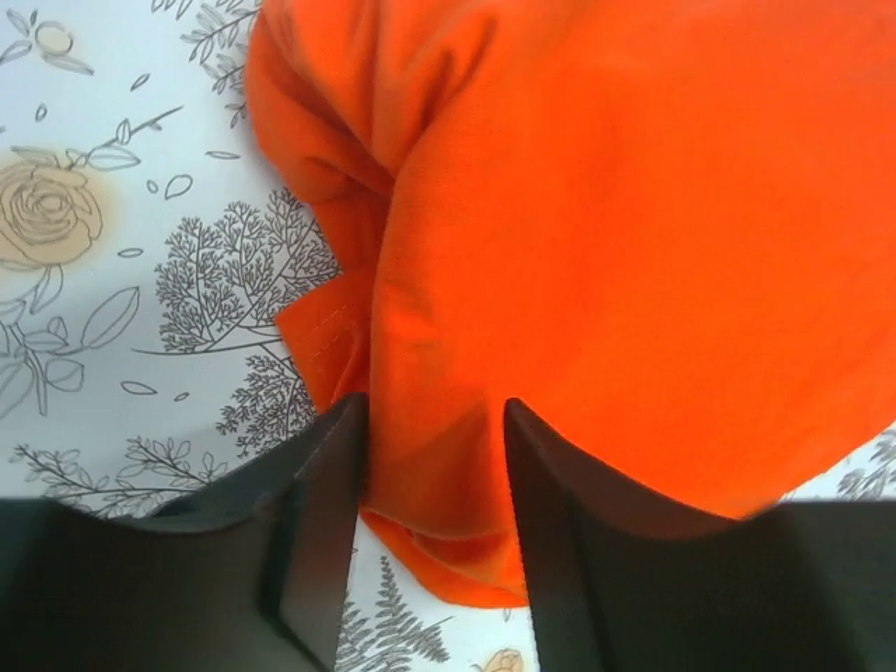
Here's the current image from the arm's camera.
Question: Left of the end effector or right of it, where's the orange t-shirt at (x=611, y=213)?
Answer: Right

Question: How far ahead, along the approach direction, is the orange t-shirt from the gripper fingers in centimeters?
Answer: 7.2 cm

